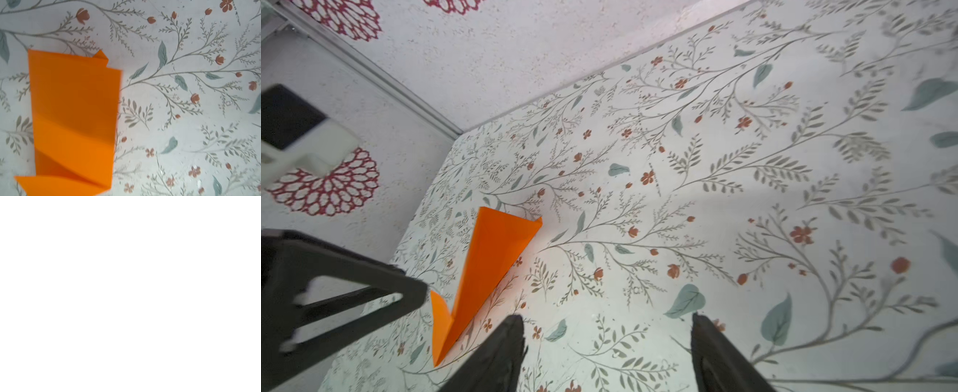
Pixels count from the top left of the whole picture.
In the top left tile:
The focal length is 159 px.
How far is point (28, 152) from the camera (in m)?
0.203
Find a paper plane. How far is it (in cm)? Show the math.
Pixel: (72, 124)
Endpoints: (33, 129), (115, 137)
Size in pixels = sqrt((115 - 33)**2 + (137 - 129)**2) = 82 px
Real size ~ 10.2 cm
Distance = focal length * real size / size in pixels = 159 * 10.2 / 82 = 19.8 cm
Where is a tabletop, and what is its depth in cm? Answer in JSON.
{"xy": [234, 124], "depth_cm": 21.3}
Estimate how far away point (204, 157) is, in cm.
21.8
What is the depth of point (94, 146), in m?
0.204
